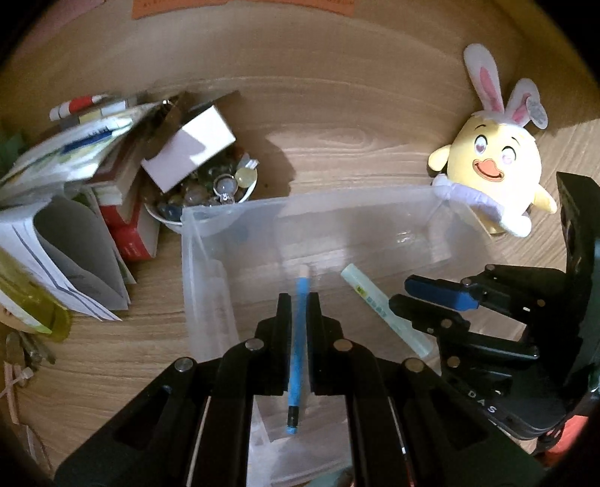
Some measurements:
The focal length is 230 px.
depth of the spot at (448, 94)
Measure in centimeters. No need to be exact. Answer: Its depth is about 23 cm.
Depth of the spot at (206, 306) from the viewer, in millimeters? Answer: Maybe 121 mm.
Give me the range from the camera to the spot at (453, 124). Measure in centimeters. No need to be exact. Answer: It's about 27 cm away.
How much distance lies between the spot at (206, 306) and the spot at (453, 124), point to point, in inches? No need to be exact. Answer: My estimate is 16 in.
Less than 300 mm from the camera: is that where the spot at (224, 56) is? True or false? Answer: true
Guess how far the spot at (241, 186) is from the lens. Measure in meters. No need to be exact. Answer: 0.19 m.
